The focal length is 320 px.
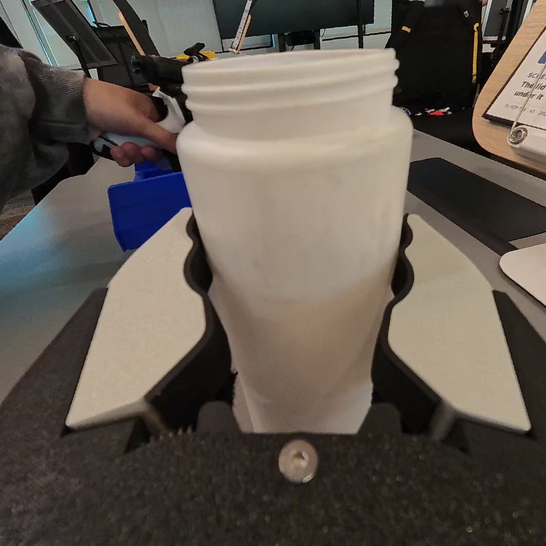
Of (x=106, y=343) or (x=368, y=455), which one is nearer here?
(x=368, y=455)

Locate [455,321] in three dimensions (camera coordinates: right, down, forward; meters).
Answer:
(0.045, 0.011, 0.076)

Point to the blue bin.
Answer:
[148,205]

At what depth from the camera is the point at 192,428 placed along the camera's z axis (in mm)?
78

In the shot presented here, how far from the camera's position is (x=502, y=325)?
7.4 cm

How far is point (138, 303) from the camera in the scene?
0.086m

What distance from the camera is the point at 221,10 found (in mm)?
2987

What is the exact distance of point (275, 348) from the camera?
111mm

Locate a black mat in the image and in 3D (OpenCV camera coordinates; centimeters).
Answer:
(478, 201), at (27.0, -9.5, 38.7)

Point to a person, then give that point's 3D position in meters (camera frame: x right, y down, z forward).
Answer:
(445, 40), at (0.867, -1.171, 1.413)

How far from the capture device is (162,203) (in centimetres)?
33.6

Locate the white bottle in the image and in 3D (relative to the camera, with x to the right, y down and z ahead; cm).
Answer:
[292,188], at (0.5, -2.0, 7.4)

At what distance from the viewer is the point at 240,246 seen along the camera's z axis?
0.293 ft

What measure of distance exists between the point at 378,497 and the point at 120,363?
55 mm

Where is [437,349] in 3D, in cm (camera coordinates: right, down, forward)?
(3.7, 1.7, 7.0)

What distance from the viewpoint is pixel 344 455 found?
52 millimetres

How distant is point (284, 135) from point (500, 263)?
1.005 ft

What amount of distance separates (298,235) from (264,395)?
7.5cm

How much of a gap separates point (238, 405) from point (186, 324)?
168 mm

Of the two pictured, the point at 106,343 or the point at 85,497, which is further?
the point at 106,343

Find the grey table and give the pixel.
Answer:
(25,271)
